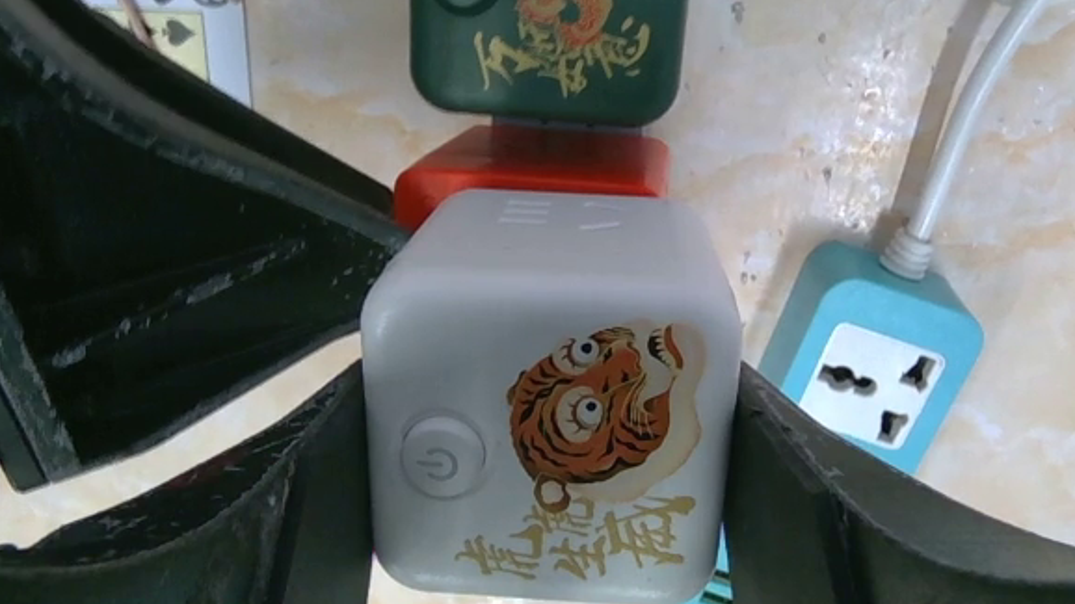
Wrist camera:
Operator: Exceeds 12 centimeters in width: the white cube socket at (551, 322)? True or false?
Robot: false
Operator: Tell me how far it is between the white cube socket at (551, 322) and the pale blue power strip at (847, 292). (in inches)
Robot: about 5.5 inches
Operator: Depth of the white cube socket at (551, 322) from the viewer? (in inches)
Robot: about 4.5 inches
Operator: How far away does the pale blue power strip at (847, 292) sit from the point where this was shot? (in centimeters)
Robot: about 22.9 centimeters
